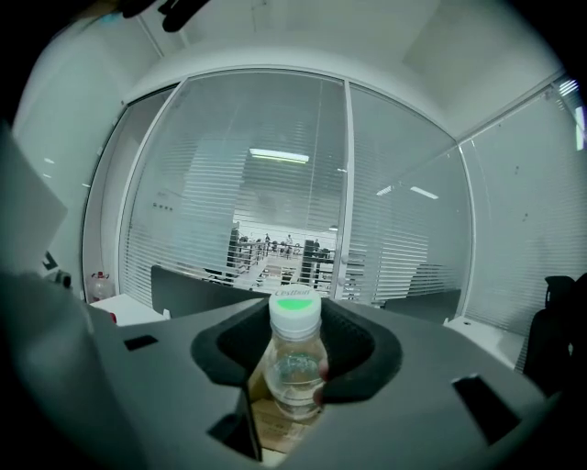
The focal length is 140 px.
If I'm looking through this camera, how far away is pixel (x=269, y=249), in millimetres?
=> ~588 mm.
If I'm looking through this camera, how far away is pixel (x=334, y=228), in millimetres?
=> ~601 mm.
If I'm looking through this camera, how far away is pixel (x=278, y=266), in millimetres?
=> ~585 mm.
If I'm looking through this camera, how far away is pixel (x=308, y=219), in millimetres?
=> ~600 mm.
